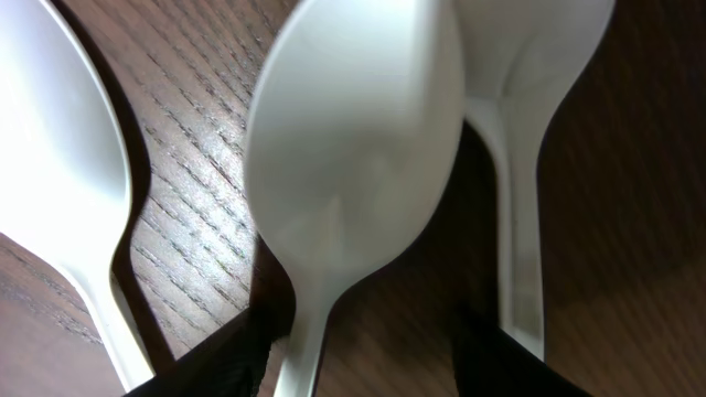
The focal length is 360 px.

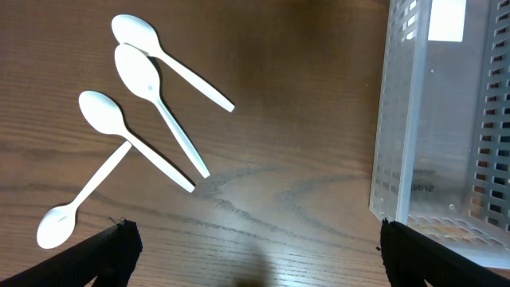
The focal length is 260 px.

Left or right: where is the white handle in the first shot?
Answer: left
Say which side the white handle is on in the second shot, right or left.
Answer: left
